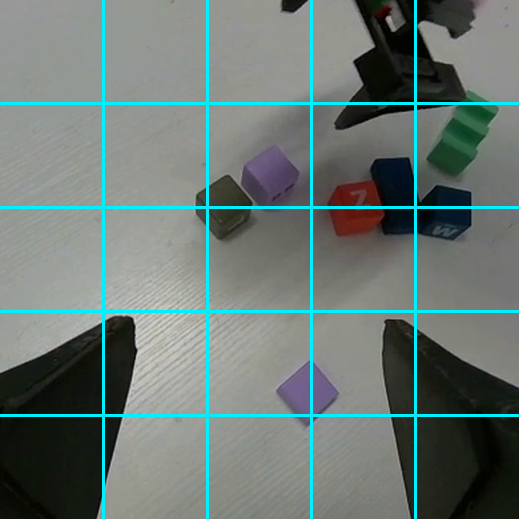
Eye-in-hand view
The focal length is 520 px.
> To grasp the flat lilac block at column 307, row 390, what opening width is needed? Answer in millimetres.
33 mm
